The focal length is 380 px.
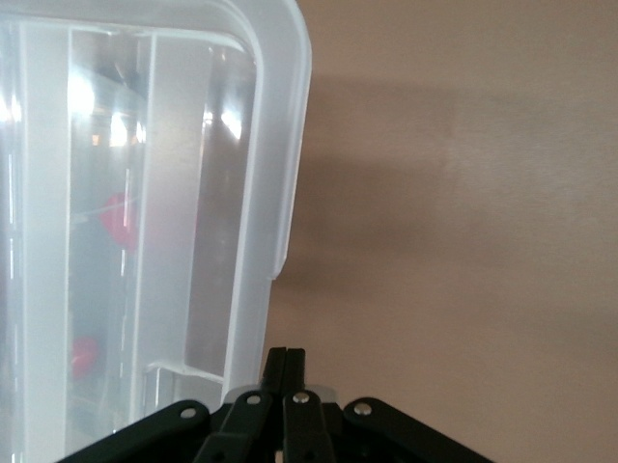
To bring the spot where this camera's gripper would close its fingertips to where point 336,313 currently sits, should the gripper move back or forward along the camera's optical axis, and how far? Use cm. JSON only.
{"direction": "forward", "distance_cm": 15.6}

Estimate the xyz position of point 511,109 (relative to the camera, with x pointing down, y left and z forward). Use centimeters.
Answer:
(-8.7, -14.1, 26.2)

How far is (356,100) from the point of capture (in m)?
0.289

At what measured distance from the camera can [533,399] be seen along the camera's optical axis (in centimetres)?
28.7

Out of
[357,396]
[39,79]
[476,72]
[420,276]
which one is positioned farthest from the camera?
[357,396]

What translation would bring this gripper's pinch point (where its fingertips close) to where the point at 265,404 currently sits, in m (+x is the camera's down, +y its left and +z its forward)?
(-0.006, 0.004, -0.048)

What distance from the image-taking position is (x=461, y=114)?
27.1 centimetres

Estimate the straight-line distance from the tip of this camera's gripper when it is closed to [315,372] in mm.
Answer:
183

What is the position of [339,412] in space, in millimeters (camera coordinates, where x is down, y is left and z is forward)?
(56, -9, 117)

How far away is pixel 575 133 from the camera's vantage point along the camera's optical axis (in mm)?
253

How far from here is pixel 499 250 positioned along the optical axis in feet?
0.912

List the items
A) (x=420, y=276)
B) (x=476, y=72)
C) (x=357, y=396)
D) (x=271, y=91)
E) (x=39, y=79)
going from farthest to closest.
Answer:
(x=357, y=396)
(x=420, y=276)
(x=476, y=72)
(x=39, y=79)
(x=271, y=91)

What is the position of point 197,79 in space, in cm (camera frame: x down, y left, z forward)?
(-10.1, 7.5, 24.4)

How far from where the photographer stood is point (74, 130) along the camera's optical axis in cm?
25.0

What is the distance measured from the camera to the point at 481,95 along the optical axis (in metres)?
0.265

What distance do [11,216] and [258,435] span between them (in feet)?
0.809

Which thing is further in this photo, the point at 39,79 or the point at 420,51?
the point at 420,51

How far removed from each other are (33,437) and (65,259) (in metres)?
0.132

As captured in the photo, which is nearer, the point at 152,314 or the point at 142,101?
the point at 142,101

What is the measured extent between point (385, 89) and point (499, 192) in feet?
0.374

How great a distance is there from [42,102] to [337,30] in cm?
21.1

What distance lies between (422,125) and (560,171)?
100mm

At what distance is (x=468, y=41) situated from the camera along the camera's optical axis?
0.262 m

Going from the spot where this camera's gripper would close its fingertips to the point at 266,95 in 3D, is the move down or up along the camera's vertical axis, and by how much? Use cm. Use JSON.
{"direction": "up", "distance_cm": 11.7}

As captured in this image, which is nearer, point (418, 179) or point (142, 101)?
point (142, 101)

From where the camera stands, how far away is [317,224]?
0.313 metres

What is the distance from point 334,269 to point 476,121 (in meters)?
0.157
